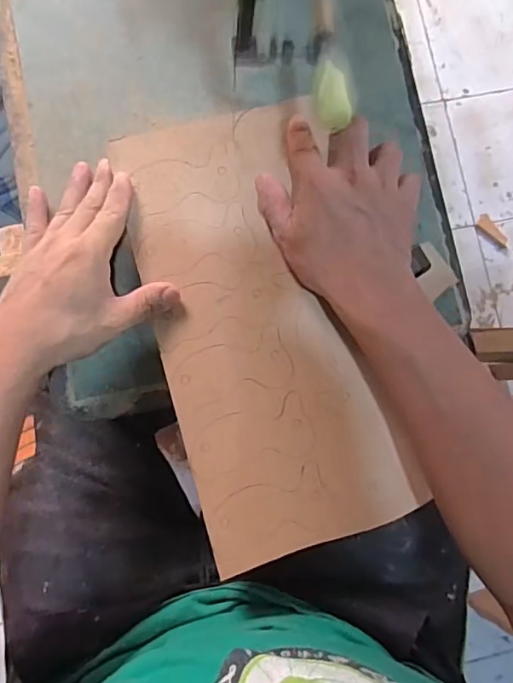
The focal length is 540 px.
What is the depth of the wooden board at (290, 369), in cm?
43.4
